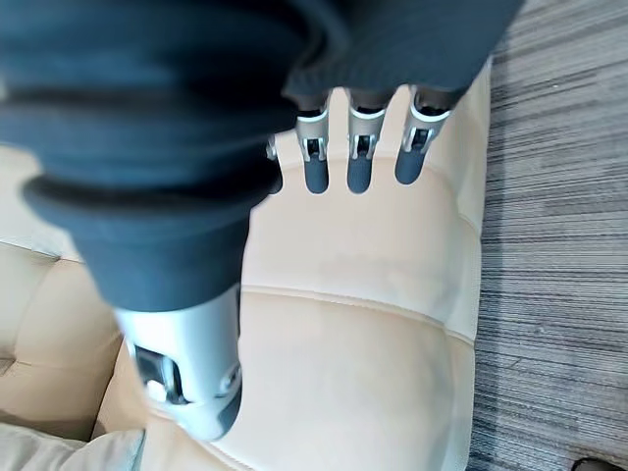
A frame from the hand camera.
If I drew a straight line from the surface at (227,272) to the surface at (518,209), how long would it be?
Answer: The surface at (518,209) lies at a distance from the surface at (227,272) of about 751 mm.
From the surface at (581,427), how far is the surface at (591,213)?
Answer: From the surface at (581,427) to the surface at (591,213) it is 369 mm.
What's the depth to the surface at (244,295)?
Answer: The estimated depth of the surface at (244,295) from the camera is 453 mm.
Is the surface at (518,209) nearer to the camera than the surface at (445,222), or the other way round?
Answer: When the surface at (445,222) and the surface at (518,209) are compared by distance to the camera, the closer is the surface at (445,222).
what depth is the surface at (591,213) at
Answer: The depth of the surface at (591,213) is 570 mm.
If I drew a straight line from the surface at (244,295) to the surface at (445,222), how long would it be?
Answer: distance from the surface at (244,295) to the surface at (445,222) is roughly 293 mm
What's the depth of the surface at (581,427) in this frame?
Answer: The distance between the lens and the surface at (581,427) is 491 mm.
Compute the depth of the surface at (227,272) in camera coordinates.
Answer: The distance from the camera to the surface at (227,272) is 61 mm.
